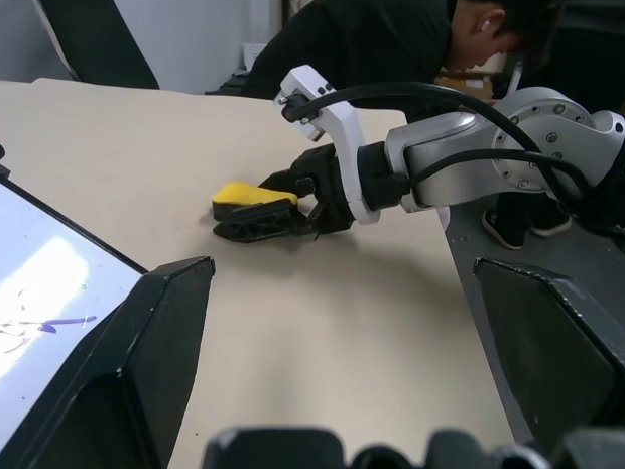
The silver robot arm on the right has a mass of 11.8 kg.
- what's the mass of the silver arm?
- The silver arm's mass is 11.8 kg.
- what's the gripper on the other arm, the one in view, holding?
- It's holding a yellow and black block that looks like a whiteboard eraser.
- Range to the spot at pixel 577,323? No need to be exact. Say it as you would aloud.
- seven centimetres
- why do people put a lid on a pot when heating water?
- The lid traps heat and steam, so the water boils sooner.
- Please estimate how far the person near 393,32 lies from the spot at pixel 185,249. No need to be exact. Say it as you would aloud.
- seventy-five centimetres
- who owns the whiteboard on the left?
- Can't tell who owns it from the photo.
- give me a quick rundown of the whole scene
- A silver and black robot arm reaches in from the right over a beige table, with a yellow and black eraser-like block in its gripper. A whiteboard with some purple marks lies at the left, and the dark jaws of the camera's own gripper frame the bottom corners. A person in dark clothes is bending down in the background.
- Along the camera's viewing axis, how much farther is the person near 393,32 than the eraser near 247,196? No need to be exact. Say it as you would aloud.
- fifty-one centimetres
